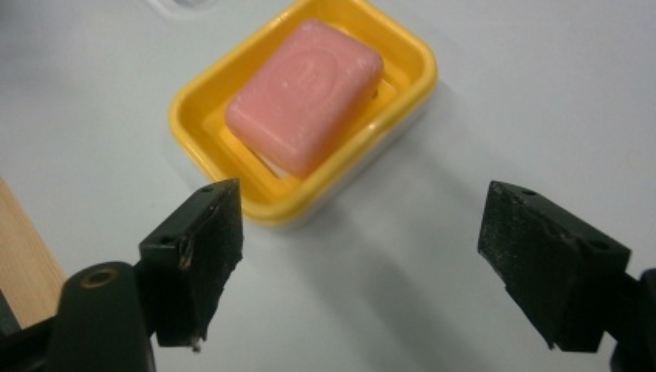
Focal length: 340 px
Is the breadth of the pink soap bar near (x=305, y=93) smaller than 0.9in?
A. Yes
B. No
B
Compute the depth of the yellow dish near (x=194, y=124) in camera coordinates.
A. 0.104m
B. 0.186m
B
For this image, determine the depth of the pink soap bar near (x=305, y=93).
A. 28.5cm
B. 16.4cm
B
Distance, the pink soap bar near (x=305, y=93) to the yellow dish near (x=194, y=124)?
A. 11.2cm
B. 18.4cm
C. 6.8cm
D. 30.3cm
C
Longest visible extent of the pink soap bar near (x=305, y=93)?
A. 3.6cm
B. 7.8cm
B
